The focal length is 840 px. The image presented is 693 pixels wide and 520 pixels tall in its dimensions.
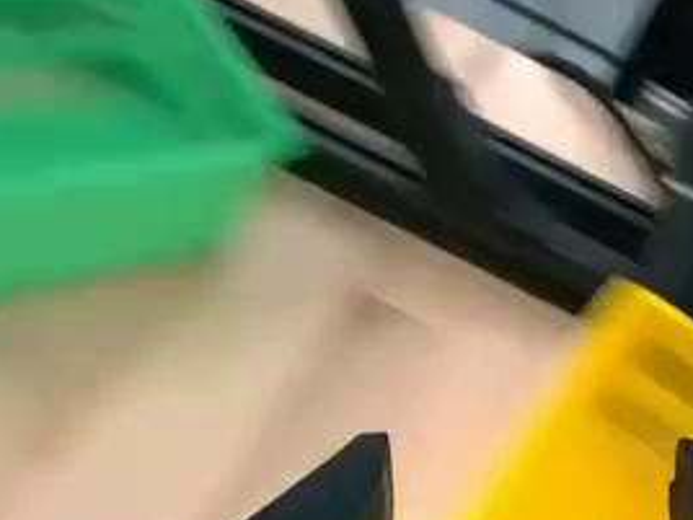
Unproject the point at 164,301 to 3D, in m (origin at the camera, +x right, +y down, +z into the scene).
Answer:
(-0.061, 0.015, 0.299)

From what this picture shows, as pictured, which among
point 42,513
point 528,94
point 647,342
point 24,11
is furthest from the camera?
point 528,94

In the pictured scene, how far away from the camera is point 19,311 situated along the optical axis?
0.931ft

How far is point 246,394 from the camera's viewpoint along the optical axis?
27.9 cm

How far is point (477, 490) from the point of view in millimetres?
271

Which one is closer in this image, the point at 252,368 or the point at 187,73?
the point at 252,368

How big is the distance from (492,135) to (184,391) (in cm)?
18.7

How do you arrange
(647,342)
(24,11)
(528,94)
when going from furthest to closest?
(528,94) > (24,11) > (647,342)

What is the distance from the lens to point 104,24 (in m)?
0.347

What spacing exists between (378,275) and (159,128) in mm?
108

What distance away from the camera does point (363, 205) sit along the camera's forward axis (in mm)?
355

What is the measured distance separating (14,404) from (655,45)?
21.27 inches

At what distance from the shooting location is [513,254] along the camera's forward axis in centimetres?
33.9

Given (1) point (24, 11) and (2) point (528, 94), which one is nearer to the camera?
(1) point (24, 11)

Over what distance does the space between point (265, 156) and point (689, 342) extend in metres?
0.152

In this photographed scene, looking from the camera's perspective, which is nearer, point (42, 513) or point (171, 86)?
point (42, 513)

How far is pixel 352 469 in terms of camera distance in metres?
0.092

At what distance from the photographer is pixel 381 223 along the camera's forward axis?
352mm

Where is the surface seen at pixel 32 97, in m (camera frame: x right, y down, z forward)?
(-0.120, -0.062, 0.352)

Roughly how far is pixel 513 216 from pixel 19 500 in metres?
0.205

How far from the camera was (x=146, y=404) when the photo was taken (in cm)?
26.9

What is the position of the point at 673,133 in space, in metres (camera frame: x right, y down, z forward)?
(0.171, -0.066, 0.425)

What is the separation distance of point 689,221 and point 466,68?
152 mm
